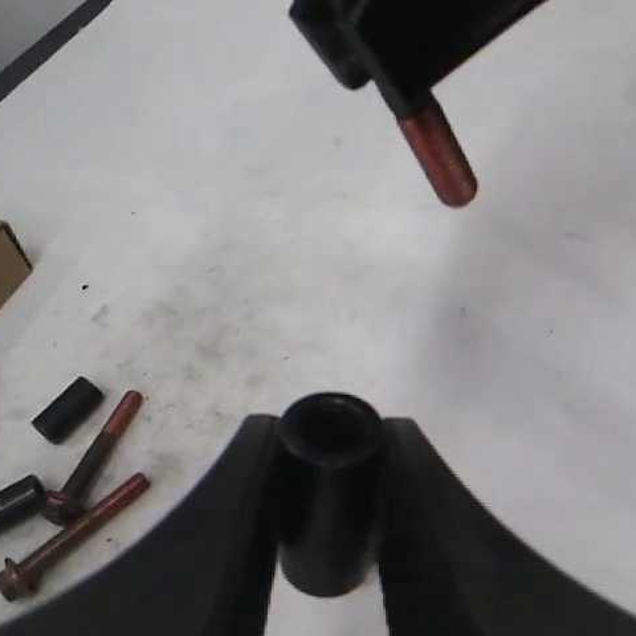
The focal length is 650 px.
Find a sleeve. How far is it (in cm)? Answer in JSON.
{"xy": [329, 524], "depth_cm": 10.6}
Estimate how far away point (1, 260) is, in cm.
41.6
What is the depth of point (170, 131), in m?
0.536
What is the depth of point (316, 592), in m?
0.116
